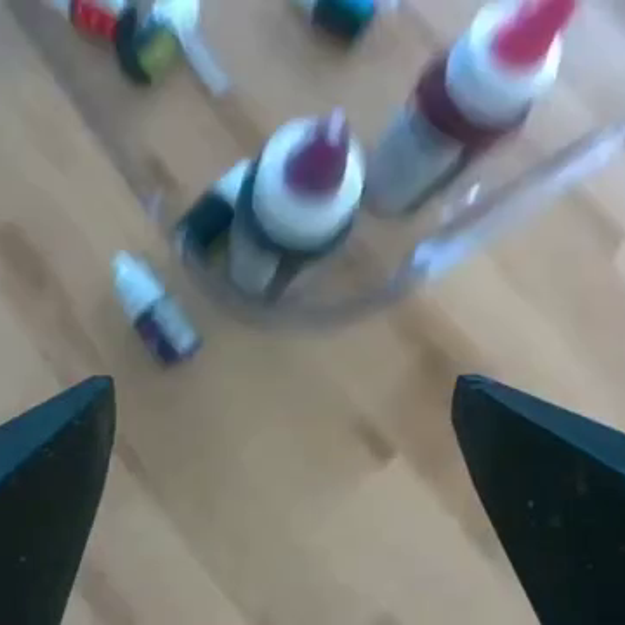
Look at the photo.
[request] Tell me the along-axis distance from the gripper's tips to the tray at (436, 259). (Unit: metres) Just the number.
[reply] 0.150
[request] how much left or right till im lined up with the tray at (436, 259)
(Unit: metres) Just the number. Count left as positive.
[reply] -0.074
